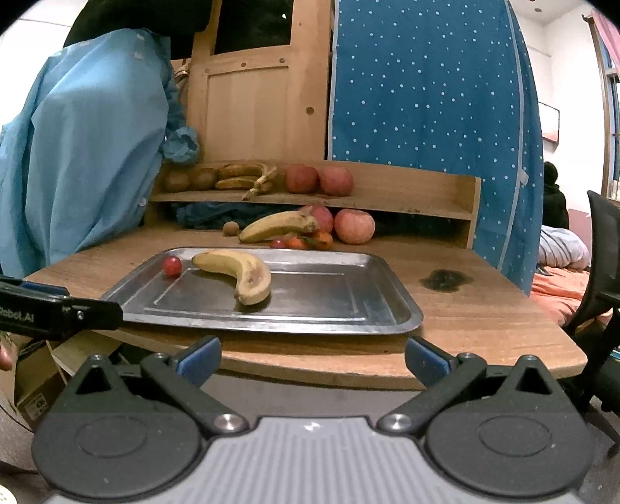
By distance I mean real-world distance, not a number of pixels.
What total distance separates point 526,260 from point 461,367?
0.606 metres

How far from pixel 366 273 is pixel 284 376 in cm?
19.5

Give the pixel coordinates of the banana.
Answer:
(242,273)

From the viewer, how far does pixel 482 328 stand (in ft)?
0.762

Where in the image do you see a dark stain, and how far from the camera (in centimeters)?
[444,279], 34.2 centimeters

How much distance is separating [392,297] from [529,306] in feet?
0.582

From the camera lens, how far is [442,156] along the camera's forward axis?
1.783 feet

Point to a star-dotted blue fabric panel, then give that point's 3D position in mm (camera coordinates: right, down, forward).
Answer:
(426,97), at (239, -362, 493)

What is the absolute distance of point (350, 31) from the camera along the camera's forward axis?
1.524 ft

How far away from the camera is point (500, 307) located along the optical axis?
0.267 meters

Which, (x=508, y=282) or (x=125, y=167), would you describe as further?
(x=125, y=167)

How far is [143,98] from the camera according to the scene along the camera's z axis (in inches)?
17.95

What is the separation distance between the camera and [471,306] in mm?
272

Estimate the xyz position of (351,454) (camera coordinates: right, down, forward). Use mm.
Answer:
(7, 35, 45)

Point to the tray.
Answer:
(349, 314)

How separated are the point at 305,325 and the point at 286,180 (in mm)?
400

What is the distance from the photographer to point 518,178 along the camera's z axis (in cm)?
47.4

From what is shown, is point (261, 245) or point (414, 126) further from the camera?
point (414, 126)

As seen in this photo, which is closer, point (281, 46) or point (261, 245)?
point (261, 245)

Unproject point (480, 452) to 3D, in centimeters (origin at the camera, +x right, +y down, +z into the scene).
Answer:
(3.2, 3.5, 3.9)

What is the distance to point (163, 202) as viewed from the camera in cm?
58.9
